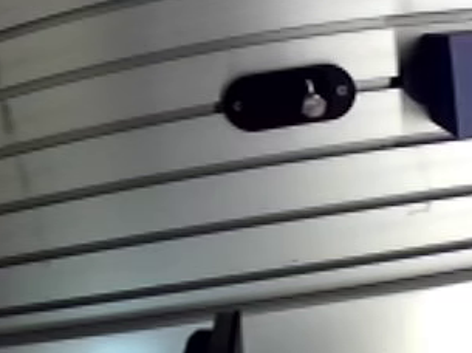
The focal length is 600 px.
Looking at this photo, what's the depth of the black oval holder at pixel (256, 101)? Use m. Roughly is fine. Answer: 0.45 meters
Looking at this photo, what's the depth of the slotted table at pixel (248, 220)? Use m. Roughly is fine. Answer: 0.51 meters
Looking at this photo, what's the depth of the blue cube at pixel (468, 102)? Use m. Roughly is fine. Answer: 0.40 meters
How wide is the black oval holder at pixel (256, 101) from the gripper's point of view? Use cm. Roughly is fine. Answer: 5 centimeters
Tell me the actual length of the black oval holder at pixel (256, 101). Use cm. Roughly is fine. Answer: 11 centimeters
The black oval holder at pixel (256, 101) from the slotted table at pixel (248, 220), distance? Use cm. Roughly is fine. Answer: 11 centimeters
